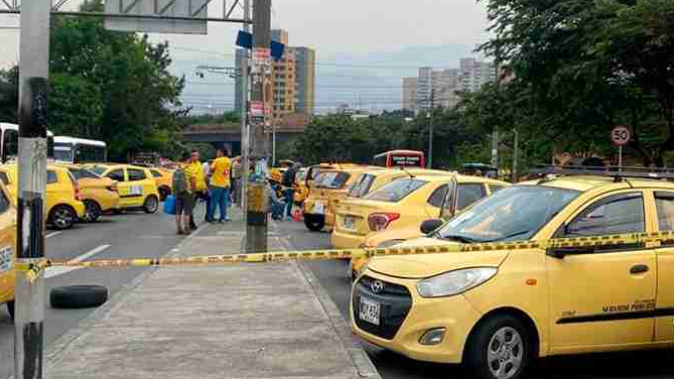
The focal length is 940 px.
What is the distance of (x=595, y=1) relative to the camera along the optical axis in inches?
937

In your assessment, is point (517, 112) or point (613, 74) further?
point (517, 112)

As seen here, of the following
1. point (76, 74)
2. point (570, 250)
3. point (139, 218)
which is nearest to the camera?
point (570, 250)

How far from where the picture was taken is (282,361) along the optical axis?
773cm

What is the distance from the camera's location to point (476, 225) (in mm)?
8313

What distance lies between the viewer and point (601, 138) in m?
29.4

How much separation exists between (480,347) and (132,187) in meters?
24.1

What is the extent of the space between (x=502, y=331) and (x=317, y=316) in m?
3.05

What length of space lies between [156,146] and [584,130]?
49385 millimetres

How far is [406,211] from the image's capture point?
13.2 m

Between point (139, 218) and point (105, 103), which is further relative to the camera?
point (105, 103)

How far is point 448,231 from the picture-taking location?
27.8 ft

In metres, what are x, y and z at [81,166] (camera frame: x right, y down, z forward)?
(-7.94, -0.71, 29.41)

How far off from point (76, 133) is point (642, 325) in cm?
5467

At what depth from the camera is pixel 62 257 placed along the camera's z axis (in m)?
17.2

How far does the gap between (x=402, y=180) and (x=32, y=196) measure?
32.3 feet

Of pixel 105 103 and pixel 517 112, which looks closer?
pixel 517 112

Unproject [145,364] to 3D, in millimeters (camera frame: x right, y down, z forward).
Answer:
(-1534, 1402, 7615)

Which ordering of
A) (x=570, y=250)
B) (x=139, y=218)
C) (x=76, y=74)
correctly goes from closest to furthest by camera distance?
(x=570, y=250), (x=139, y=218), (x=76, y=74)

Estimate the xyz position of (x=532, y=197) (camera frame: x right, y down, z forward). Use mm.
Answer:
(1730, 67, 8281)

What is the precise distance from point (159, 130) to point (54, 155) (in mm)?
28352

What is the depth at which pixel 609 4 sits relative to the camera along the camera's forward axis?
885 inches

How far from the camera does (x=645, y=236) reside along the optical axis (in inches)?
302
